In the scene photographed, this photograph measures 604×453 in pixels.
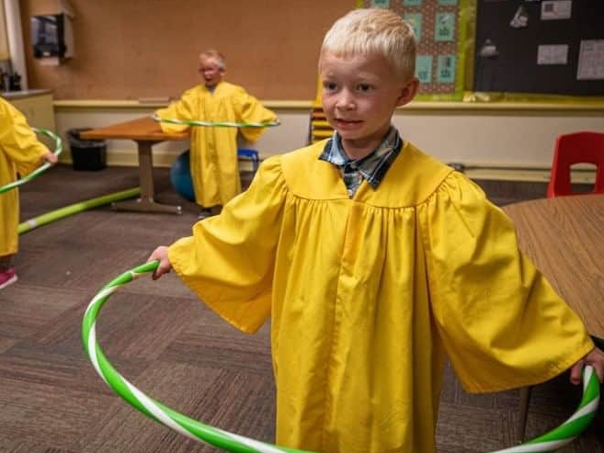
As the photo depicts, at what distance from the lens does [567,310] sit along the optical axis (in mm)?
1425

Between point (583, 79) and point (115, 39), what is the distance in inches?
200

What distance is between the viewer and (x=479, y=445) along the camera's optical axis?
2.53 metres

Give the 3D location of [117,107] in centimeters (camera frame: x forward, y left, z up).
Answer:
(756, 225, 146)

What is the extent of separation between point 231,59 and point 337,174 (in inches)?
236

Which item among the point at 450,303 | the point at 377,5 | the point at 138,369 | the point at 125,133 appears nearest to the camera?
the point at 450,303

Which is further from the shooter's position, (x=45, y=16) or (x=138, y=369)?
(x=45, y=16)

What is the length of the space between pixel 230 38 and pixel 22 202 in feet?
9.51

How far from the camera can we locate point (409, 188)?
1443 mm

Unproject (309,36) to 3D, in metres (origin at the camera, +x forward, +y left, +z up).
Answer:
(6.89, -0.07, 2.05)

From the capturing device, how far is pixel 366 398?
1.49 meters

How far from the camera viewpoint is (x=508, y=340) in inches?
55.8

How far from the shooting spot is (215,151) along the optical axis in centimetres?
546

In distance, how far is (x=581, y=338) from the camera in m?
1.40

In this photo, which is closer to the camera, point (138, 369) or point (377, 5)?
point (138, 369)

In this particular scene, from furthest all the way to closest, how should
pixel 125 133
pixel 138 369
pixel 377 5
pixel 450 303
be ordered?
pixel 377 5
pixel 125 133
pixel 138 369
pixel 450 303

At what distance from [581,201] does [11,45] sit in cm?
700

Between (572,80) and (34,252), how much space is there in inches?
209

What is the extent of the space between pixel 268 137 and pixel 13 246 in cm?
388

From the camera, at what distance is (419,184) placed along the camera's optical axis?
4.75 ft

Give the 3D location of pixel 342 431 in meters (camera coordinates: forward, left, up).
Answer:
(1.53, -0.09, -0.48)

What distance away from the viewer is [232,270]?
5.29 ft

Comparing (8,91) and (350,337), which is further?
(8,91)
